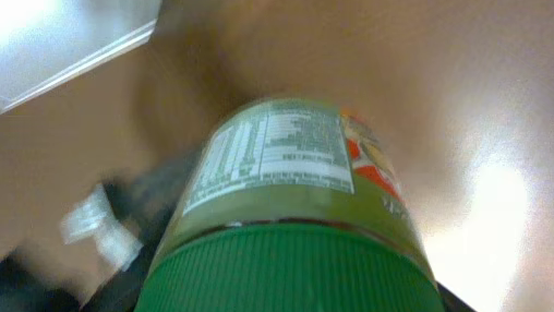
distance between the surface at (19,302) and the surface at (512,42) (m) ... 0.388
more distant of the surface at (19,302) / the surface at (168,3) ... surface at (168,3)
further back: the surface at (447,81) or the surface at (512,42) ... surface at (447,81)
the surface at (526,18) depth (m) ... 0.212
